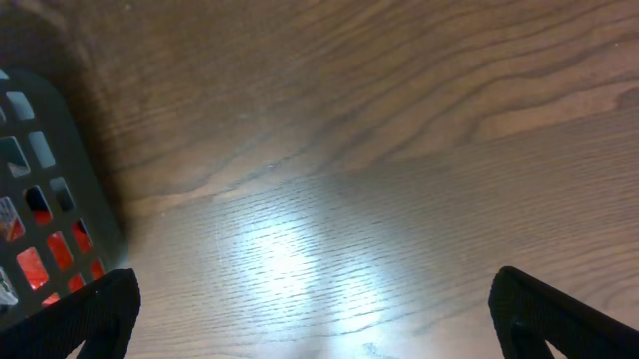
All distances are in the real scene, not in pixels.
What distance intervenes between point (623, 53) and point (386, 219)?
0.672 feet

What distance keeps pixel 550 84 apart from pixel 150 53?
0.31 m

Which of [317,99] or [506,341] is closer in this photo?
[506,341]

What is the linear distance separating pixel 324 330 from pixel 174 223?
0.592 feet

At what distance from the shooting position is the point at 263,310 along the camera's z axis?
323 millimetres

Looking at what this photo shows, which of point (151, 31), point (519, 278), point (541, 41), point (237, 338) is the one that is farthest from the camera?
point (237, 338)

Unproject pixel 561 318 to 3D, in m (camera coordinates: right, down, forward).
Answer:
(0.049, 0.028, 0.063)

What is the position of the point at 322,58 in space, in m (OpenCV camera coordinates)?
(0.005, -0.091, 0.245)

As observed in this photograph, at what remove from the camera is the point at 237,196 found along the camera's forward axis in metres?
0.29

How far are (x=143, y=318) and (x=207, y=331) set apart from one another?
70 mm

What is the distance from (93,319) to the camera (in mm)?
71

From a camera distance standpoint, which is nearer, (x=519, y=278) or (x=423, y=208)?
(x=519, y=278)

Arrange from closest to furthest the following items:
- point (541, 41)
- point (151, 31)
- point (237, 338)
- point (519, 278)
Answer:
1. point (519, 278)
2. point (541, 41)
3. point (151, 31)
4. point (237, 338)

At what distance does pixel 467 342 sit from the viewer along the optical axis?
12.22 inches

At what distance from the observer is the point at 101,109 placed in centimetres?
27.5

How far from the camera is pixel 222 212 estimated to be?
294 mm

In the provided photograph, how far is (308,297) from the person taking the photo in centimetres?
31.3

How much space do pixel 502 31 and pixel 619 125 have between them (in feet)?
0.37

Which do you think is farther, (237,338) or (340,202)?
(237,338)

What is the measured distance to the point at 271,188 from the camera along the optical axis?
0.926 ft

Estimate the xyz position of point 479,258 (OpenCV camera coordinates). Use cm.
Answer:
(14.3, 7.1, 28.3)

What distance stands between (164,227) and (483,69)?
0.995ft

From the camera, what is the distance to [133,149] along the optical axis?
0.28 metres
